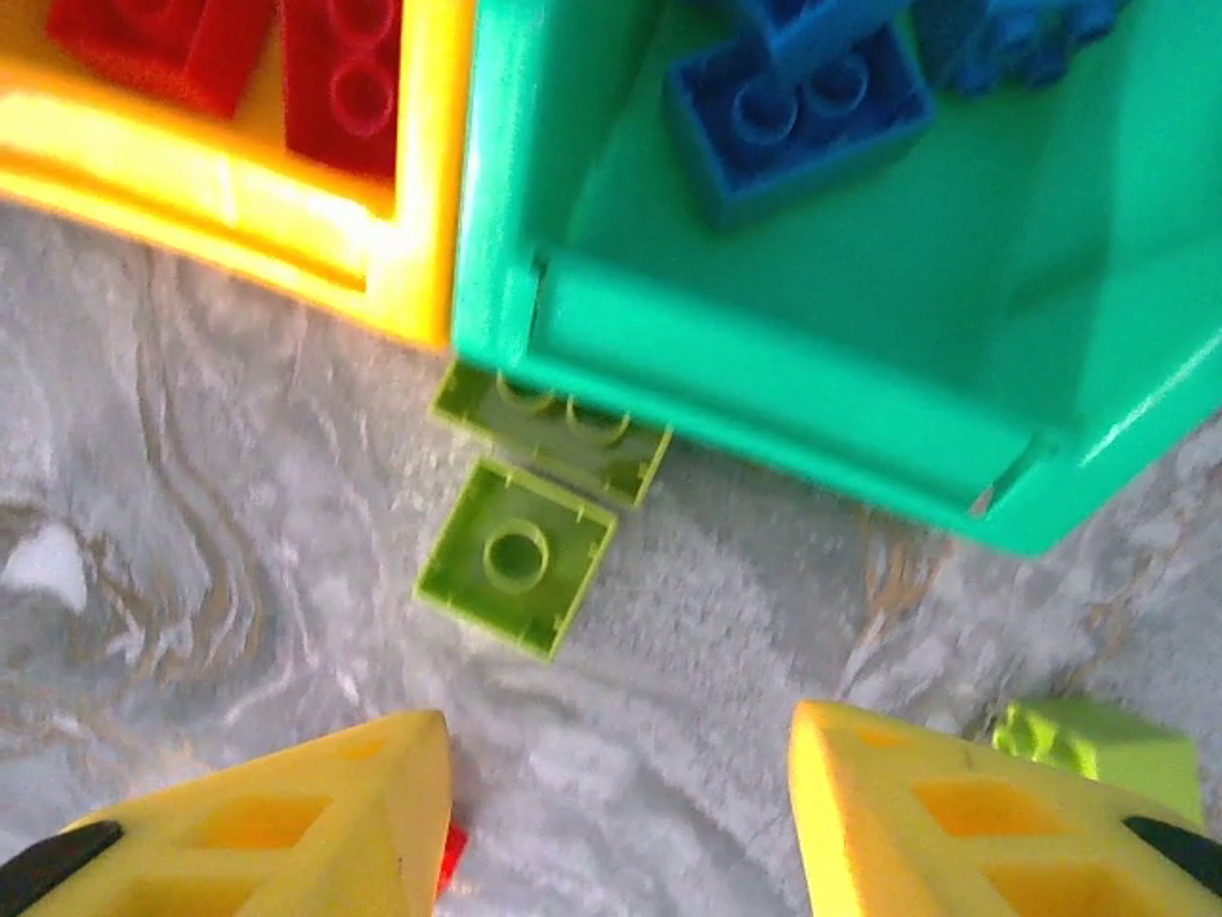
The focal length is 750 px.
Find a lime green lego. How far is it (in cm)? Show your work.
Position in the image: (516, 558)
Edge pixels: (482, 626), (553, 484)
Size in the image = √((553 - 482)² + (626 - 484)²) = 159 px
Actual size ≈ 3.2 cm
Depth = focal length × actual size / size in the image = 750 × 3.2 / 159 = 15.1 cm
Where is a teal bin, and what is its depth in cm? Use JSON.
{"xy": [969, 335], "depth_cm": 17.1}
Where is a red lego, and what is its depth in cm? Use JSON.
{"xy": [188, 52], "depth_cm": 15.8}
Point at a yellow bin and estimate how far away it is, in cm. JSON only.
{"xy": [111, 157], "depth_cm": 13.9}
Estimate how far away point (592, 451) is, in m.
0.154
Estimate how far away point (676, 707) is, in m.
0.170
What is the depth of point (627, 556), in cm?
17.3
